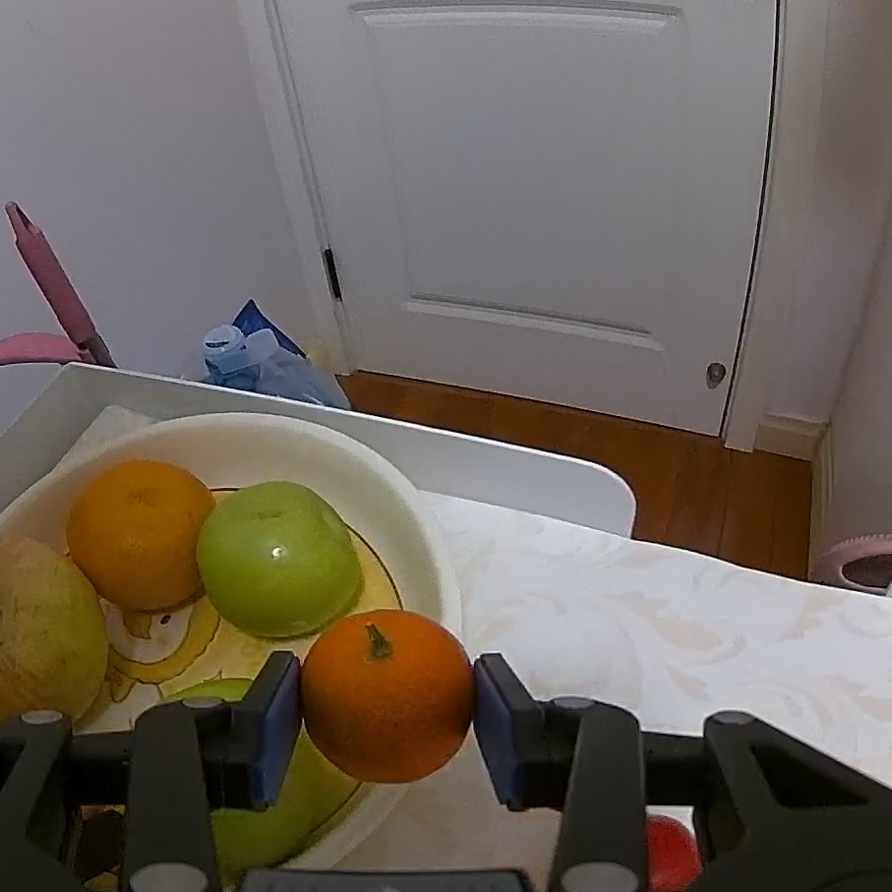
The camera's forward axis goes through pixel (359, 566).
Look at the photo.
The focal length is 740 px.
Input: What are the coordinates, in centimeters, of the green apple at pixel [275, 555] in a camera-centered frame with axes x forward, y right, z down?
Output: [22.7, -3.3, 1.9]
